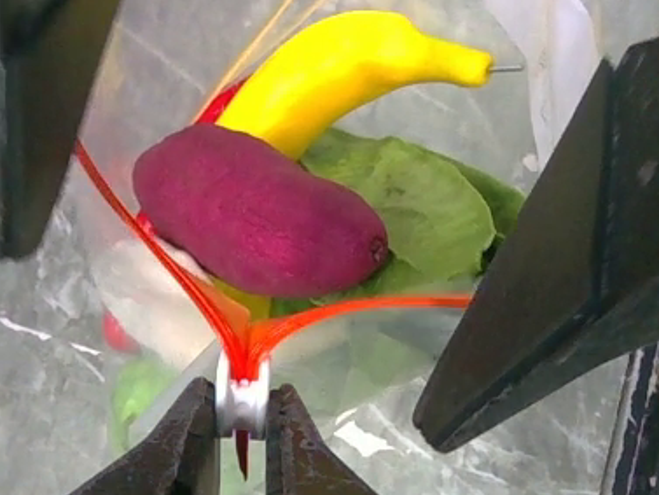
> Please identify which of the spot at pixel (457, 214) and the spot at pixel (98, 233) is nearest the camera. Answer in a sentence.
When the spot at pixel (457, 214) and the spot at pixel (98, 233) are compared by distance to the camera, the closer is the spot at pixel (457, 214).
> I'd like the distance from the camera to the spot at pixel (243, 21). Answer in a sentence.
The distance from the camera to the spot at pixel (243, 21) is 45.5 cm.
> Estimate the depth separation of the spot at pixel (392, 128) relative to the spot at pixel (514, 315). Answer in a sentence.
In this image, the spot at pixel (392, 128) is behind the spot at pixel (514, 315) by roughly 31.2 cm.
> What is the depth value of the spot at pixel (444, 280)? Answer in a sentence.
The distance between the lens and the spot at pixel (444, 280) is 21.6 cm.
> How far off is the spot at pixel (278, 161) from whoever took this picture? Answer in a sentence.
Looking through the camera, the spot at pixel (278, 161) is about 24.0 cm away.
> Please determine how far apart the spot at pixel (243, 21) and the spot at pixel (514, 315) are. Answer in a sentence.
The 3D distance between the spot at pixel (243, 21) and the spot at pixel (514, 315) comes to 37.3 cm.
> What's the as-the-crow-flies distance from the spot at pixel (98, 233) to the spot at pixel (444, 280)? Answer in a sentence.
A string stretched from the spot at pixel (98, 233) to the spot at pixel (444, 280) would measure 24.7 cm.
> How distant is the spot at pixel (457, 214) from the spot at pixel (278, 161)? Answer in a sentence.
The distance from the spot at pixel (278, 161) to the spot at pixel (457, 214) is 5.8 cm.
